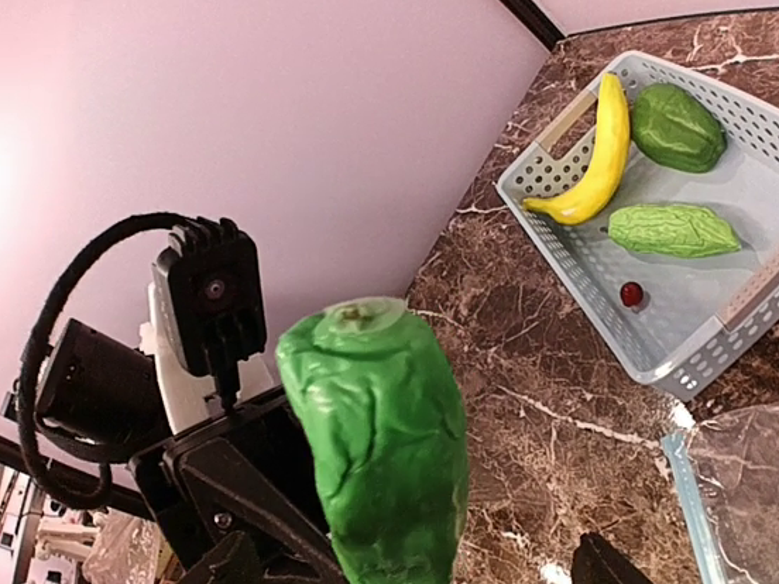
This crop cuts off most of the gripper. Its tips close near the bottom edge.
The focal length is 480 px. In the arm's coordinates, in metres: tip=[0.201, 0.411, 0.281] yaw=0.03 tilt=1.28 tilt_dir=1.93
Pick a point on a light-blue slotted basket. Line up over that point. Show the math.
Light-blue slotted basket: at (765, 267)
Spot straight below the gripper: (416, 562)
Gap right in the picture ≈ 0.098 m
Gap up in the picture ≈ 0.148 m
Picture right, in the arm's axes = (cos(yaw), sin(yaw)) = (cos(0.03), sin(0.03)) = (1.000, 0.030)
Picture up, in the arm's axes = (-sin(yaw), cos(yaw)) = (-0.030, 1.000)
Move = gap right * picture right + gap up * picture up = 0.098 * (1.000, 0.030) + 0.148 * (-0.030, 1.000) = (0.094, 0.151) m
Target = tip + move = (0.201, 0.411) + (0.094, 0.151) = (0.295, 0.562) m
Length of the move = sqrt(0.094^2 + 0.151^2) = 0.178 m
Already lined up (within 0.02 m)? 0.178 >= 0.02, so no
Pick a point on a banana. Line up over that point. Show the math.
Banana: at (597, 154)
Spot straight below the gripper: (416, 562)
Gap right in the picture ≈ 0.031 m
Gap up in the picture ≈ 0.350 m
Picture right, in the arm's axes = (cos(yaw), sin(yaw)) = (cos(0.03), sin(0.03)) = (1.000, 0.030)
Picture up, in the arm's axes = (-sin(yaw), cos(yaw)) = (-0.030, 1.000)
Move = gap right * picture right + gap up * picture up = 0.031 * (1.000, 0.030) + 0.350 * (-0.030, 1.000) = (0.021, 0.351) m
Target = tip + move = (0.201, 0.411) + (0.021, 0.351) = (0.222, 0.762) m
Length of the move = sqrt(0.021^2 + 0.351^2) = 0.352 m
Already lined up (within 0.02 m)? 0.352 >= 0.02, so no
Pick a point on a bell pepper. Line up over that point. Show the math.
Bell pepper: at (676, 127)
Spot straight below the gripper: (416, 562)
Gap right in the picture ≈ 0.106 m
Gap up in the picture ≈ 0.338 m
Picture right, in the arm's axes = (cos(yaw), sin(yaw)) = (cos(0.03), sin(0.03)) = (1.000, 0.030)
Picture up, in the arm's axes = (-sin(yaw), cos(yaw)) = (-0.030, 1.000)
Move = gap right * picture right + gap up * picture up = 0.106 * (1.000, 0.030) + 0.338 * (-0.030, 1.000) = (0.096, 0.341) m
Target = tip + move = (0.201, 0.411) + (0.096, 0.341) = (0.297, 0.752) m
Length of the move = sqrt(0.096^2 + 0.341^2) = 0.354 m
Already lined up (within 0.02 m)? 0.354 >= 0.02, so no
